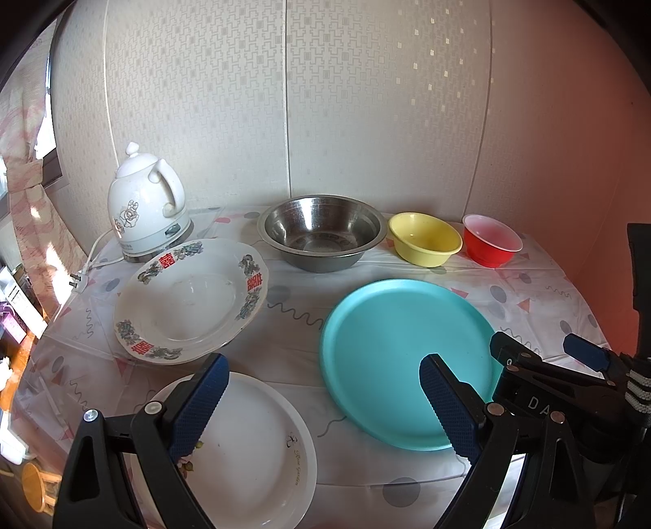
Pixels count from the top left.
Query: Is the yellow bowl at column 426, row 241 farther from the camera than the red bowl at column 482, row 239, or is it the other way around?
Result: the yellow bowl
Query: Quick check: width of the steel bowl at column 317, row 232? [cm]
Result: 16cm
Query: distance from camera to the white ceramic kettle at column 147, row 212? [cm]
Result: 31cm
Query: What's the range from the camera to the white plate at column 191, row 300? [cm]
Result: 28cm
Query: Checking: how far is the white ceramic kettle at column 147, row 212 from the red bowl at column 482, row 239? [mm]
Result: 515mm
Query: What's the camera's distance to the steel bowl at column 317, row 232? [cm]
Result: 40cm
